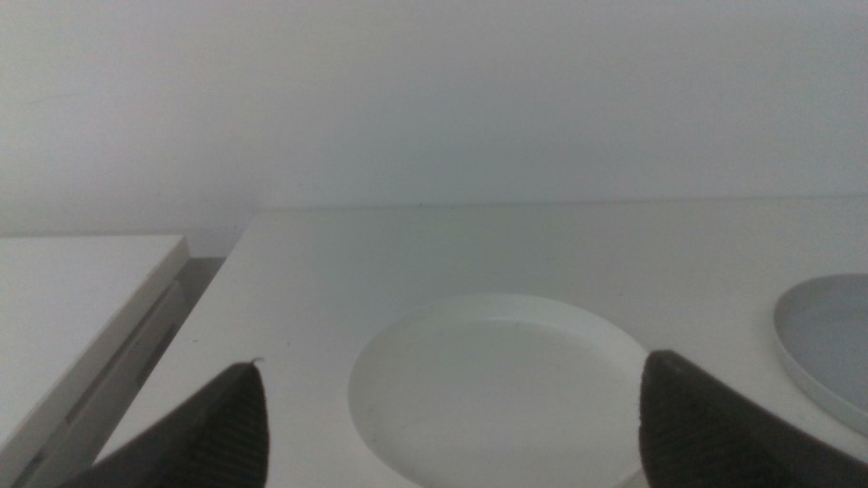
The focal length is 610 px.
### Which way to the white bowl @ (495, 373) from the tool tip, left or right?
(A) left
(B) right
B

### Given the gripper's current pointing direction, how far ahead of the fingertips is the white bowl @ (495, 373)?
(A) 12.0 cm
(B) 23.2 cm
B

